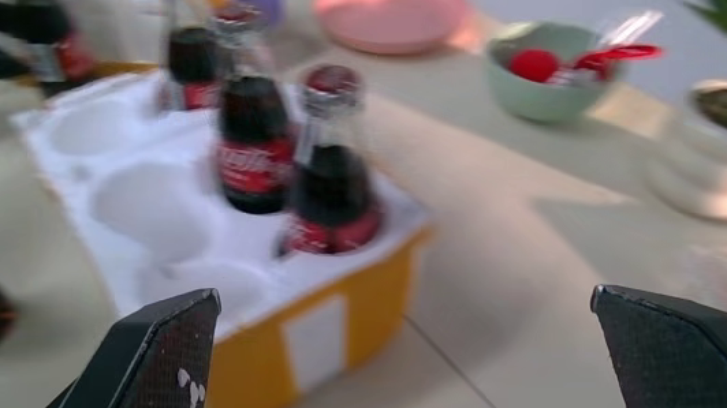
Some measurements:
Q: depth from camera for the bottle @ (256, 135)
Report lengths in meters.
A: Depth: 0.320 meters.
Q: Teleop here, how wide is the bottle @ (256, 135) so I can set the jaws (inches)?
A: 1.5 inches wide.
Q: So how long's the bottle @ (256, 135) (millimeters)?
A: My estimate is 121 millimeters.
